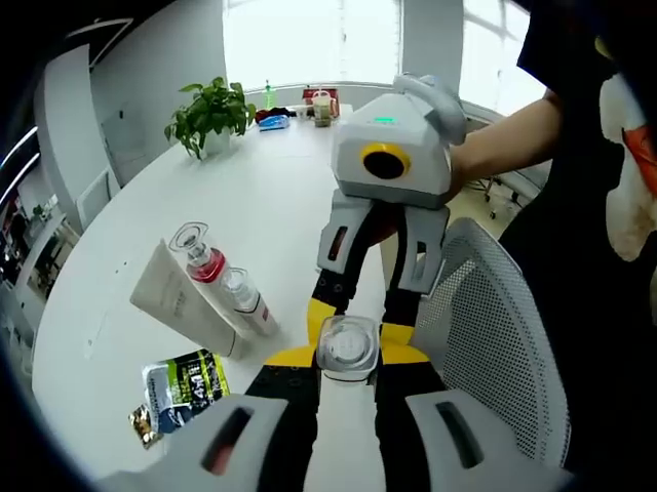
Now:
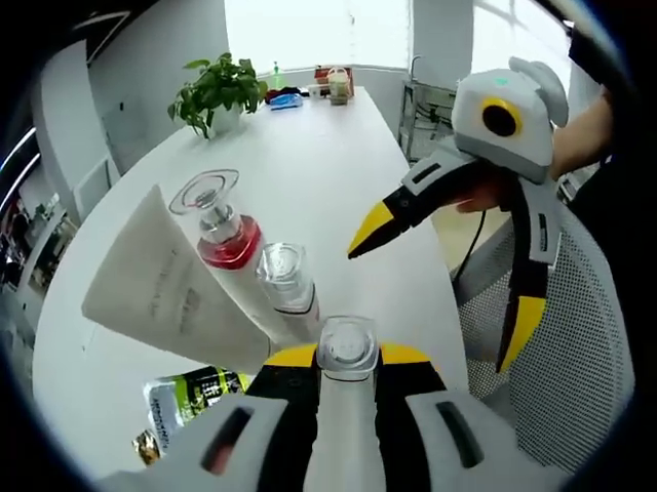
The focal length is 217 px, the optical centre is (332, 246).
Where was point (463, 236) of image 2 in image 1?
hidden
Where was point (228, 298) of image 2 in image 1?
[204, 300]
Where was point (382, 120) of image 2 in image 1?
hidden
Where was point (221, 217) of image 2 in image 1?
[199, 251]
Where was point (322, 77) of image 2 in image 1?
[309, 98]
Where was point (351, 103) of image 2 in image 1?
[334, 123]
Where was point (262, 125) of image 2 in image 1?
[251, 146]
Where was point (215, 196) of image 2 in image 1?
[195, 240]
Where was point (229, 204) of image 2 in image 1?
[204, 243]
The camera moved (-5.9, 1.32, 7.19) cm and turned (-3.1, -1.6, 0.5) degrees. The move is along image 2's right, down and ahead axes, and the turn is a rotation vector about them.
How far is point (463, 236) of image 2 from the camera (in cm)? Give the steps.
Match in image 1: hidden, so can't triangulate
Depth ≈ 137.7 cm
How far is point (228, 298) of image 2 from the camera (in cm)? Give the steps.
Match in image 1: (204, 300)
Lens distortion: too large to triangulate
Depth ≈ 12.0 cm
